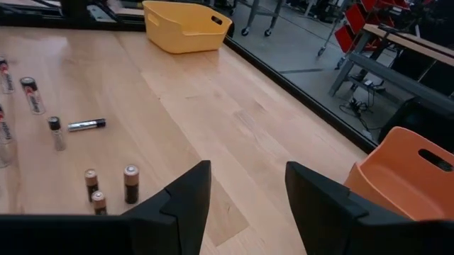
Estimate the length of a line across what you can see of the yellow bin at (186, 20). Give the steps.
True span ≈ 20.0 cm
Edge pixels: (146, 25), (226, 31)
Span in the image = √((226 - 146)² + (31 - 25)²) = 80 px
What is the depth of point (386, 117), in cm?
268.1
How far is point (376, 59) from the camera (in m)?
2.723
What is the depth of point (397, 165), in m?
0.380
